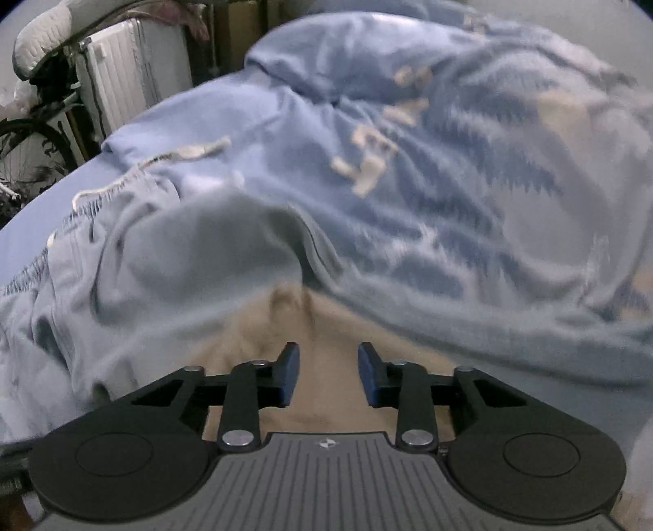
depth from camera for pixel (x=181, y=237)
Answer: 24.0 centimetres.
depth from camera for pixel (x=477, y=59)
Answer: 31.4 centimetres.
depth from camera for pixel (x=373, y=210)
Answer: 31.7 centimetres.
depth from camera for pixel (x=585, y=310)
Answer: 20.4 centimetres.
